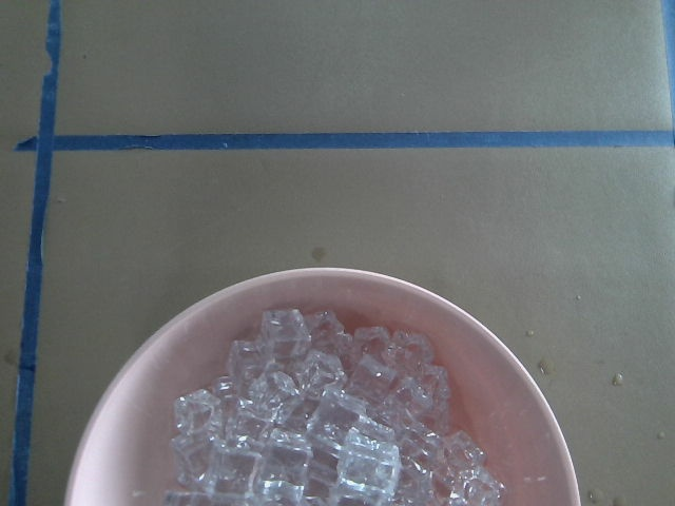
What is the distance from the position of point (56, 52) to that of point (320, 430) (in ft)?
0.95

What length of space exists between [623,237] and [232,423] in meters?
0.26

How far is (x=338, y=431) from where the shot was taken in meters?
0.25

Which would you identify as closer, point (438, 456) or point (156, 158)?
point (438, 456)

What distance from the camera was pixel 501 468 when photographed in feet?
0.79

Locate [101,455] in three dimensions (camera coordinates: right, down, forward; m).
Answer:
(-0.100, 0.086, 0.205)

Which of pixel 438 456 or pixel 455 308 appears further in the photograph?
pixel 438 456

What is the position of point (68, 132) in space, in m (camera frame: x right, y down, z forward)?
(-0.172, -0.076, 0.310)

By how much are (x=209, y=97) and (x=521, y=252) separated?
0.22 metres

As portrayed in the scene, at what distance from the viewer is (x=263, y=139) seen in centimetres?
31.0

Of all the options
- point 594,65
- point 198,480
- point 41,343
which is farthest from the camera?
point 594,65

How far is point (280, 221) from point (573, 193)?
0.19 m

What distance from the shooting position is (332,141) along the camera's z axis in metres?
0.31

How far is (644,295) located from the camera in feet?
0.99

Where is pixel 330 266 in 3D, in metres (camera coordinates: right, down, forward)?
(-0.005, 0.009, 0.302)

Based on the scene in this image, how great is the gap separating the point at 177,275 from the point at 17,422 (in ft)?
0.42

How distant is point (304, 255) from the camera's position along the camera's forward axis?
302mm

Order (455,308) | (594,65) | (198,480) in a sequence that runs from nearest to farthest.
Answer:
(455,308) < (198,480) < (594,65)

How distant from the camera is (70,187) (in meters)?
0.31

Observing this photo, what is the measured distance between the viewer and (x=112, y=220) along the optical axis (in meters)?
0.30

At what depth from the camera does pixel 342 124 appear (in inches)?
12.27

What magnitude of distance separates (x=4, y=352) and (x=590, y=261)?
362 mm
